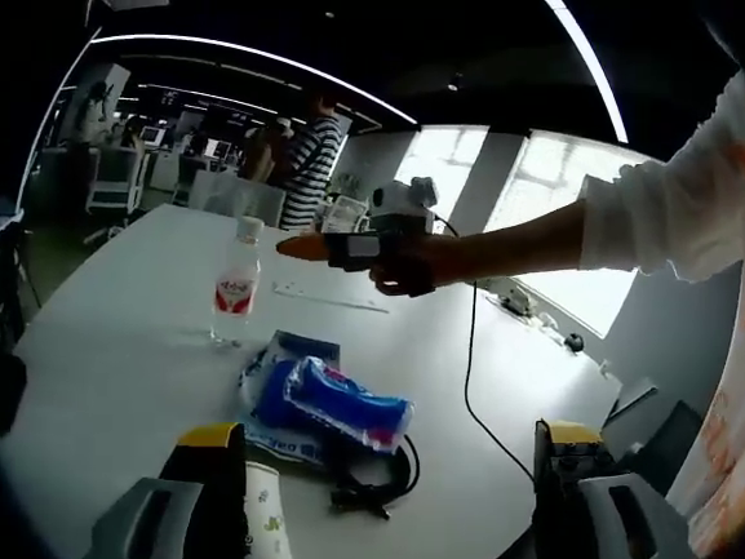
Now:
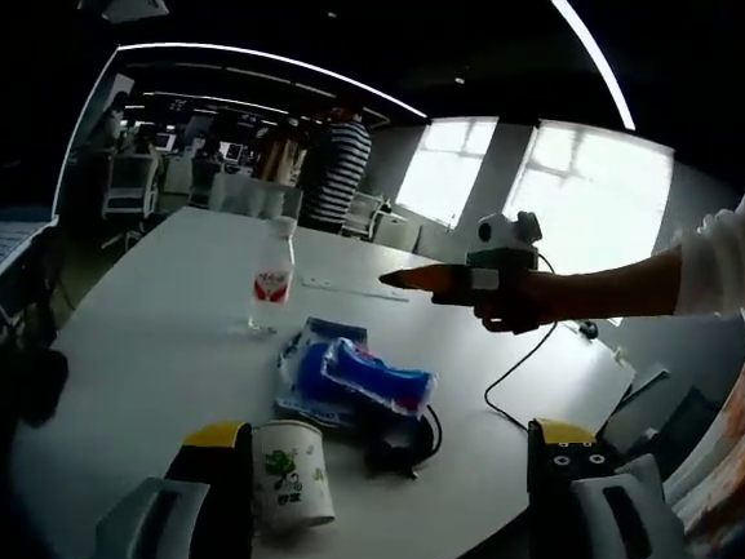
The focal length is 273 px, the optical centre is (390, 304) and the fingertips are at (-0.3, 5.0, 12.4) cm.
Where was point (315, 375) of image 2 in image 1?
[278, 399]
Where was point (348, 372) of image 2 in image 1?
[314, 396]
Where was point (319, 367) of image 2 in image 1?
[282, 390]
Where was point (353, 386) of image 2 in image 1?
[319, 415]
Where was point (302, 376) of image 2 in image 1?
[264, 399]
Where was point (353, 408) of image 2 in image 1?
[318, 440]
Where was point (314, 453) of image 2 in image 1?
[268, 499]
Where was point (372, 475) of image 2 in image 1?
[339, 516]
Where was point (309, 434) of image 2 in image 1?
[263, 476]
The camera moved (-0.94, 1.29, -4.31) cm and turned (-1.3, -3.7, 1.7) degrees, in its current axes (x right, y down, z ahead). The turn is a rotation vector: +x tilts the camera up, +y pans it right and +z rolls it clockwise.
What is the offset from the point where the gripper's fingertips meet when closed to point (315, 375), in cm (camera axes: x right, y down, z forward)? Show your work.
In image 1: (278, 399)
Lens distortion: too large to triangulate
Depth ≈ 31.7 cm
Right of the camera ≈ -9.1 cm
Down from the camera ≈ 8.6 cm
Offset = (right, down, depth) − fingertips = (-9.1, 8.6, 31.7) − (-0.3, 5.0, 12.4) = (-8.8, 3.6, 19.3) cm
Is that point where the fingertips would close? no
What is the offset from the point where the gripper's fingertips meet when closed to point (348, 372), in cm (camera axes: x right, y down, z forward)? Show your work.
In image 1: (314, 396)
Lens distortion: too large to triangulate
Depth ≈ 32.6 cm
Right of the camera ≈ -5.2 cm
Down from the camera ≈ 8.3 cm
Offset = (right, down, depth) − fingertips = (-5.2, 8.3, 32.6) − (-0.3, 5.0, 12.4) = (-4.9, 3.3, 20.2) cm
Is that point where the fingertips would close? no
